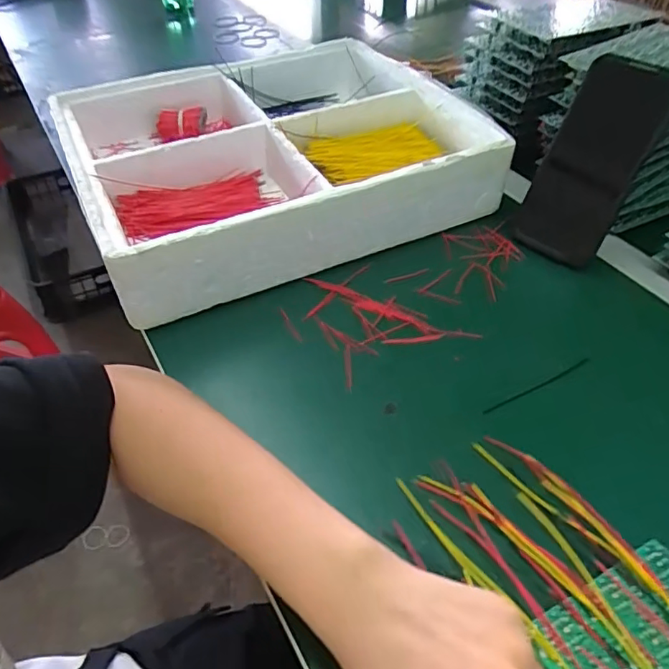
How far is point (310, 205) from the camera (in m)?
0.542
